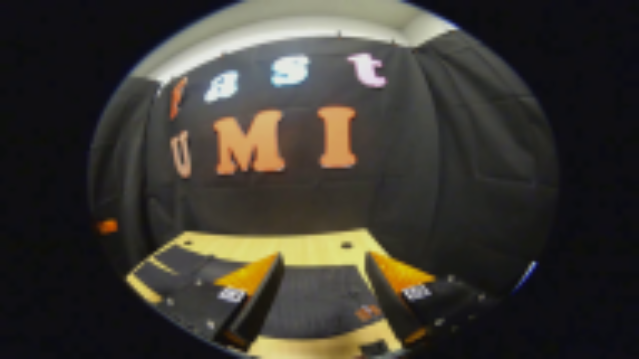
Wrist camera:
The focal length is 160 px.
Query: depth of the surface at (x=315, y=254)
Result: 0.613 m, roughly.
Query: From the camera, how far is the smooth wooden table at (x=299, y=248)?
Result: Depth: 0.662 m.
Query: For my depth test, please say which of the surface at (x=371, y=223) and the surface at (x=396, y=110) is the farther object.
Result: The surface at (x=371, y=223) is deeper.
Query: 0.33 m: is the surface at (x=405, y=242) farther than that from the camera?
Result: Yes
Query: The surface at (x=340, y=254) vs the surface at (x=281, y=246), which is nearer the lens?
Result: I'd say the surface at (x=340, y=254).
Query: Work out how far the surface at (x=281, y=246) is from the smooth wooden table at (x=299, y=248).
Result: Just about 0.092 m.
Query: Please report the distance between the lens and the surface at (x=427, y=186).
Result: Around 0.728 m.
